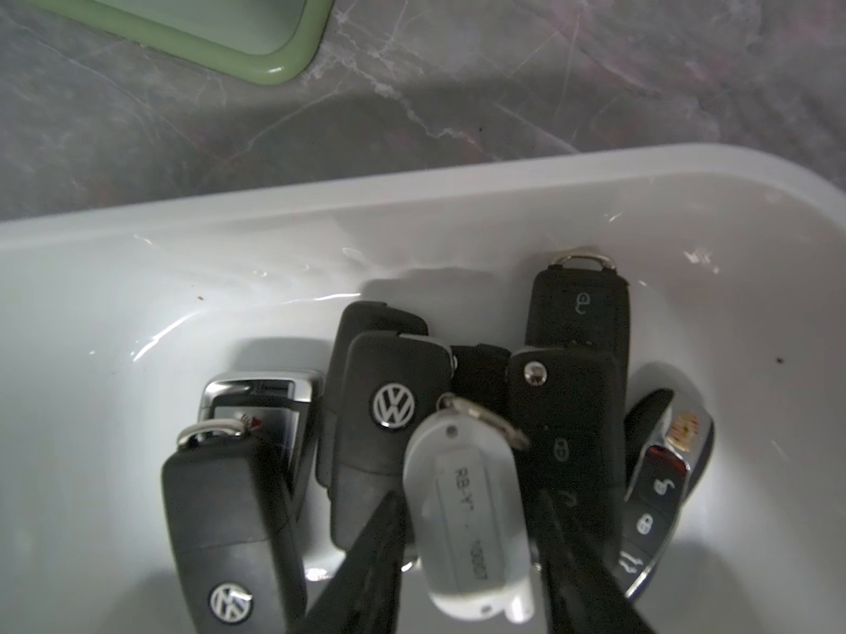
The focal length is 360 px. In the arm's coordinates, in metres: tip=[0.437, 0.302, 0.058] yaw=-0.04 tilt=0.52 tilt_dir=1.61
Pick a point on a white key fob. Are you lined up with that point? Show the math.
White key fob: at (465, 504)
Where the gripper would land: (461, 511)
Error right in the picture ≈ 0.002 m
Error up in the picture ≈ 0.008 m
Picture right, in the arm's axes = (cos(yaw), sin(yaw)) = (cos(-0.04), sin(-0.04)) = (0.999, -0.040)
Picture up, in the arm's axes = (-sin(yaw), cos(yaw)) = (0.040, 0.999)
Move = error right × picture right + error up × picture up = 0.002 × (0.999, -0.040) + 0.008 × (0.040, 0.999) = (0.002, 0.008) m
Target = tip + move = (0.437, 0.302) + (0.002, 0.008) = (0.439, 0.310) m
Distance to move = √(0.002² + 0.008²) = 0.008 m
Lined up (within 0.02 m)? 0.008 < 0.02, so yes
